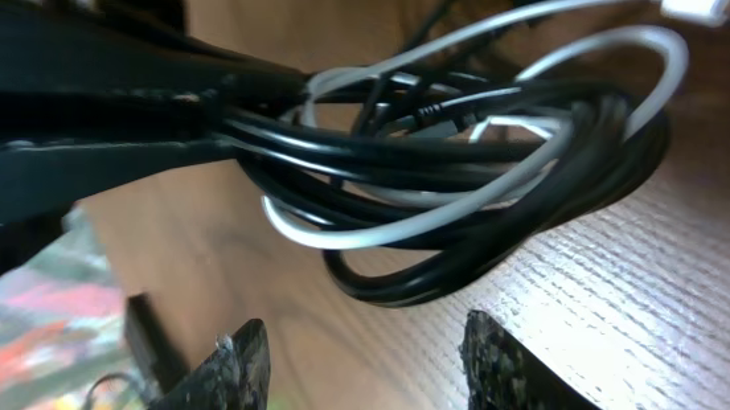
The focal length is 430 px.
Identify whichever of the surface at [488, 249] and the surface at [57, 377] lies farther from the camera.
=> The surface at [57, 377].
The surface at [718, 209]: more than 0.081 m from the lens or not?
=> Yes.
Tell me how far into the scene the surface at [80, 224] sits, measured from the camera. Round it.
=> Approx. 0.79 m.
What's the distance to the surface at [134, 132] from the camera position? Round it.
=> Approx. 0.10 m.
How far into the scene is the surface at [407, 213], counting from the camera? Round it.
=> Approx. 0.09 m.
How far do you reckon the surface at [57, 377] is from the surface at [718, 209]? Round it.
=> Approx. 1.16 m.
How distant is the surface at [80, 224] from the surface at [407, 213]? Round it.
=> Approx. 0.89 m.
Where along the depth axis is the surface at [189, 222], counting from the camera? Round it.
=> Approx. 0.38 m.
